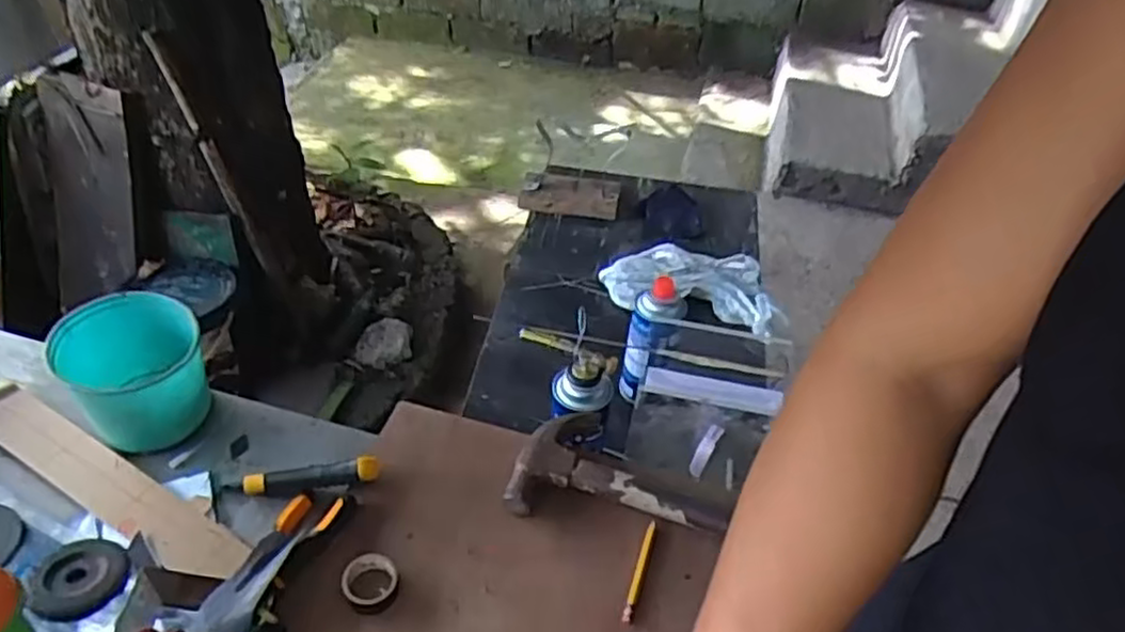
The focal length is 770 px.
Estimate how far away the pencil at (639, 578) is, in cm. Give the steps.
Edge pixels: (652, 520), (626, 624)
Physical size across the line of sight: about 9.3 cm
Size in pixels = sqrt((652 - 626)^2 + (624 - 520)^2) = 107 px
Depth = focal length * physical size / size in pixels = 770 * 9.3 / 107 = 66.9 cm
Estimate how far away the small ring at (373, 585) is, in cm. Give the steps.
Edge pixels: (370, 552), (370, 612)
Physical size across the line of sight: about 4.9 cm
Size in pixels = 612 - 552 = 60 px
Depth = focal length * physical size / size in pixels = 770 * 4.9 / 60 = 62.9 cm
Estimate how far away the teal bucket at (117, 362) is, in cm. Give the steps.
Edge pixels: (48, 369), (206, 369)
Physical size across the line of sight: about 15.1 cm
Size in pixels = 206 - 48 = 158 px
Depth = focal length * physical size / size in pixels = 770 * 15.1 / 158 = 73.6 cm
